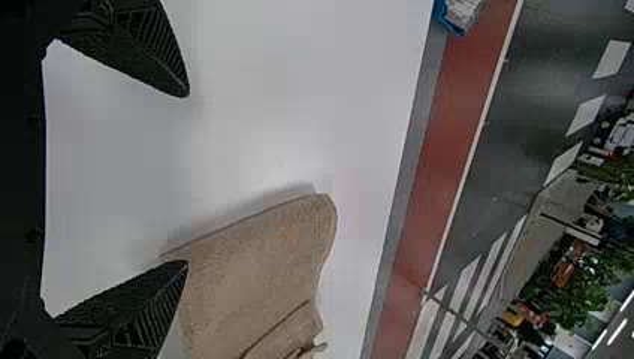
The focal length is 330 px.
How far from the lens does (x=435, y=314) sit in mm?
4014

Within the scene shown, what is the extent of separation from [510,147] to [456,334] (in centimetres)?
352.5

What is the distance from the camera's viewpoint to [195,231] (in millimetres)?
280

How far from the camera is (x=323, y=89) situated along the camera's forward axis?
1.026ft

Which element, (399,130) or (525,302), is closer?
(399,130)

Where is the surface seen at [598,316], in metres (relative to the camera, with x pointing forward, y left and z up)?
(7.941, -6.966, -3.421)

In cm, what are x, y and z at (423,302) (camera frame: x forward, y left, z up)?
(350.1, -115.8, -135.5)

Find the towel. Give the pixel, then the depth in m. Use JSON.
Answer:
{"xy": [254, 275], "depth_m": 0.318}

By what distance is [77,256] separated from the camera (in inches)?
8.84

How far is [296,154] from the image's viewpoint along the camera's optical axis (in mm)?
325

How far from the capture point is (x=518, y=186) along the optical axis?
4.368 meters

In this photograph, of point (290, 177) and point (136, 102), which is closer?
point (136, 102)

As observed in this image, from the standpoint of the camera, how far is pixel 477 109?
8.285 ft

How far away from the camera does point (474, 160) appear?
2.898 metres

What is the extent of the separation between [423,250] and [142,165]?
9.751 feet

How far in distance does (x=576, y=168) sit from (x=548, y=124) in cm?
370.4

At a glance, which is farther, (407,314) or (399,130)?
(407,314)

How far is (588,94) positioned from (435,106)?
4807 mm
